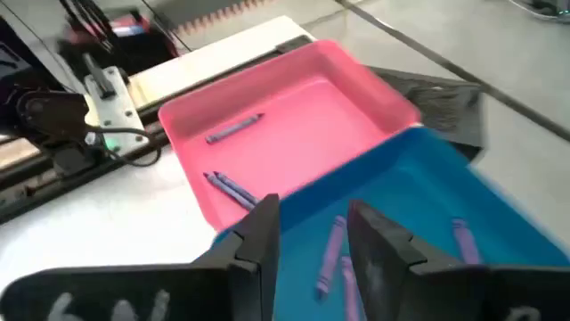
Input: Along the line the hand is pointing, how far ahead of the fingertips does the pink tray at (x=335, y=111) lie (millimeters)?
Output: 313
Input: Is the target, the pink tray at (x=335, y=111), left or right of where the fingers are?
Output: right
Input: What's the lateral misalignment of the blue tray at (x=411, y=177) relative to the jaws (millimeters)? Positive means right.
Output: 136
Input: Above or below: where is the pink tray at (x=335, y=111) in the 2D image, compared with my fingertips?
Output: Above
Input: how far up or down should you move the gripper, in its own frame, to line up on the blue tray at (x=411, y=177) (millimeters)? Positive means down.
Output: 84
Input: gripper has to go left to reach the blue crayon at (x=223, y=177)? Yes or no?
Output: Yes
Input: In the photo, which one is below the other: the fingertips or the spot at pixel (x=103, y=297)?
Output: The spot at pixel (x=103, y=297)
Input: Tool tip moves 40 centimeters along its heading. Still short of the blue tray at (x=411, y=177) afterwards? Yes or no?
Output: No
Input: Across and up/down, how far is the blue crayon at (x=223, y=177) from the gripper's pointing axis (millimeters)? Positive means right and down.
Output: (-91, 86)
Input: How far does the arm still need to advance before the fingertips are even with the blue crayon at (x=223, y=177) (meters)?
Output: 0.227
